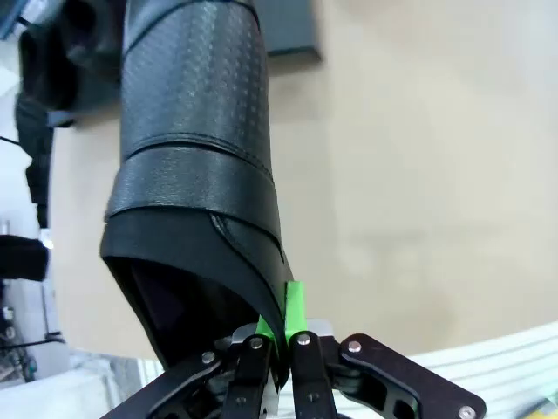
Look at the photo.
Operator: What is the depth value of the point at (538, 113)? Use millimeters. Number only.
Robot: 306
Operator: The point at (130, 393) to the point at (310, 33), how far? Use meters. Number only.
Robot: 1.843
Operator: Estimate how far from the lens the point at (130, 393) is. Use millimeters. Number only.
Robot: 1430
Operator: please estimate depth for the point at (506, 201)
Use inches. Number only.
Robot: 12.3
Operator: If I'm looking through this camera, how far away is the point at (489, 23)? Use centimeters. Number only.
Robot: 32.9
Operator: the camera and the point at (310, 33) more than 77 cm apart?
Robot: No.
